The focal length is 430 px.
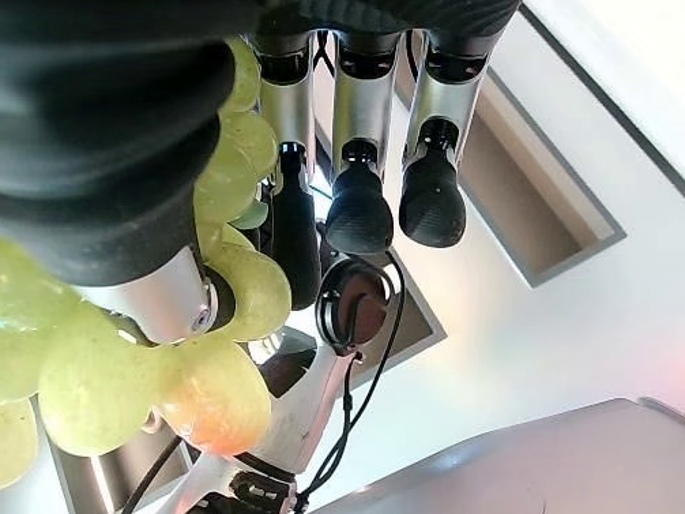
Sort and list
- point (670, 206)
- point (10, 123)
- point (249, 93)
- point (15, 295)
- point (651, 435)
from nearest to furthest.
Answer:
point (10, 123)
point (15, 295)
point (249, 93)
point (651, 435)
point (670, 206)

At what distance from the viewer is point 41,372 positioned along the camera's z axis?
0.09 metres

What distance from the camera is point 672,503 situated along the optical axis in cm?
16.3

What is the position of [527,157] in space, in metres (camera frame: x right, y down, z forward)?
(0.592, -0.316, 1.399)

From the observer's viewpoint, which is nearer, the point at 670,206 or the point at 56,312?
the point at 56,312

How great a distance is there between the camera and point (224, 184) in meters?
0.11

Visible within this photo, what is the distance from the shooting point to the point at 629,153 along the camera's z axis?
1.32m

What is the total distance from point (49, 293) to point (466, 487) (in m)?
0.21

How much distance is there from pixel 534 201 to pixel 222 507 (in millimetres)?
1285

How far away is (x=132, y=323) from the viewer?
0.277 ft

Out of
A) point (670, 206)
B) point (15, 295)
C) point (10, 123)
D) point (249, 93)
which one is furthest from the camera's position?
point (670, 206)

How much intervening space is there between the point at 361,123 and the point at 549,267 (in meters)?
1.32

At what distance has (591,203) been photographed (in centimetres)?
132.4

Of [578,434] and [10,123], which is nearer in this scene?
[10,123]

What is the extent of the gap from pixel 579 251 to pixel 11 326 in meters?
1.45

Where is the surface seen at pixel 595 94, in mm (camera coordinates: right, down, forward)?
(791, -505, 1377)

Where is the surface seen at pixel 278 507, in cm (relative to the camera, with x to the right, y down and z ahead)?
(-5.9, 23.3, 38.8)

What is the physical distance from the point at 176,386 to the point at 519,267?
1375mm

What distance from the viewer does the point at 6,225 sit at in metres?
0.06

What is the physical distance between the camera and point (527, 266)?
4.365 feet

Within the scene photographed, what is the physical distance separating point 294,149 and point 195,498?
1.156ft

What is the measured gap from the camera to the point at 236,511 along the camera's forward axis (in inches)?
14.62

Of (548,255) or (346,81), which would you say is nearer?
(346,81)
